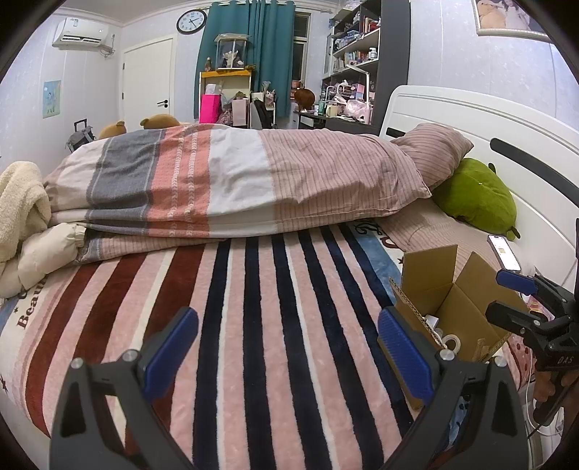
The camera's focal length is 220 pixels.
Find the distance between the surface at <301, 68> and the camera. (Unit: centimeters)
About 219.9 centimeters.
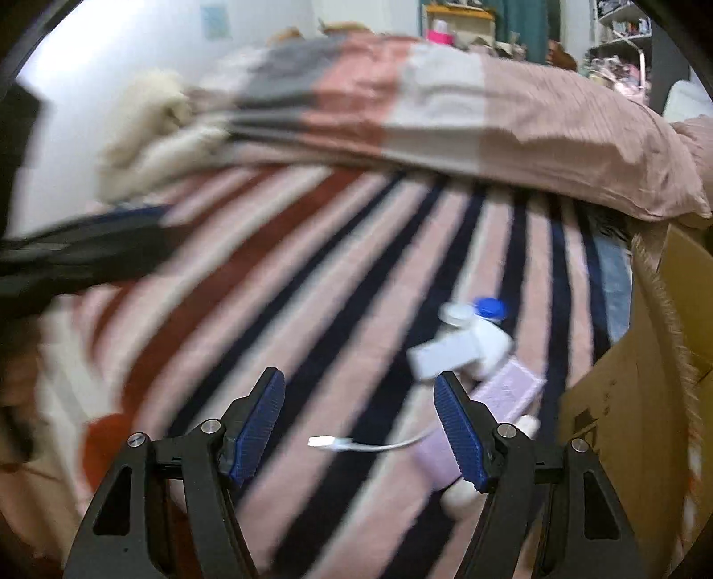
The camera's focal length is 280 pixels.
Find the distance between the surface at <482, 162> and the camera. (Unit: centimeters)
About 35.1 centimeters.
